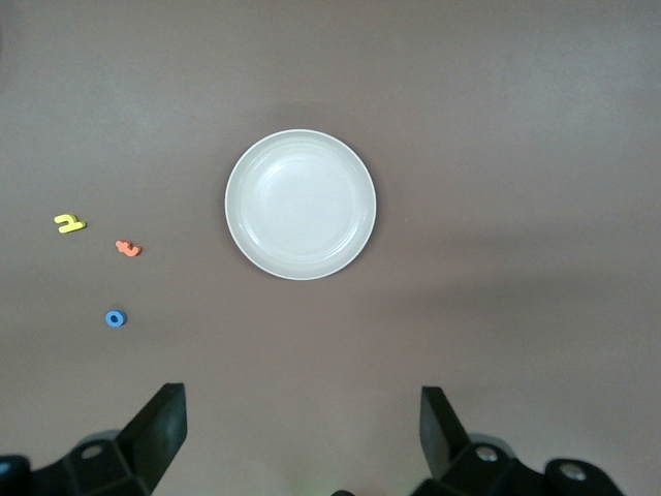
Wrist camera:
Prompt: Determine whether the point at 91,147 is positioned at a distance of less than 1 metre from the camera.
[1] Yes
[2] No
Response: 1

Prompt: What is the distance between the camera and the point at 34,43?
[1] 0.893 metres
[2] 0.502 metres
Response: 2

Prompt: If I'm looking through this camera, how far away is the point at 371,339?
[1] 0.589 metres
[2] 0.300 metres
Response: 1

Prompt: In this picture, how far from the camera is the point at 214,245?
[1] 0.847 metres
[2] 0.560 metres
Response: 2

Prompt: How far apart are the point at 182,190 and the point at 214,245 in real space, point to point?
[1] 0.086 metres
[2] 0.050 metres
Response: 1

